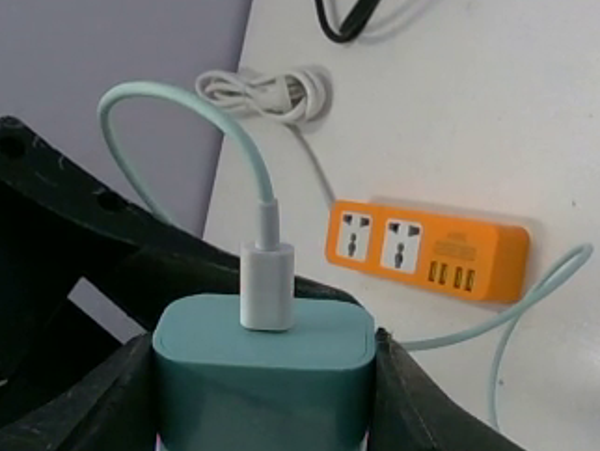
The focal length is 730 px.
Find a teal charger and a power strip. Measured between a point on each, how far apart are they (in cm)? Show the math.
Teal charger: pixel (265, 410), depth ~ 13.4 cm
Power strip: pixel (455, 256), depth ~ 45.4 cm
Gap across the image ~ 11.2 cm
Depth gap = 45.4 - 13.4 = 32.0 cm
Straight-line distance = sqrt(gap across the image**2 + depth gap**2) = sqrt(11.2**2 + 32.0**2) = 33.9 cm
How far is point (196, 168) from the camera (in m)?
0.76
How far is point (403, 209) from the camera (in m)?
0.49
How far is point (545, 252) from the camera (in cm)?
43.7
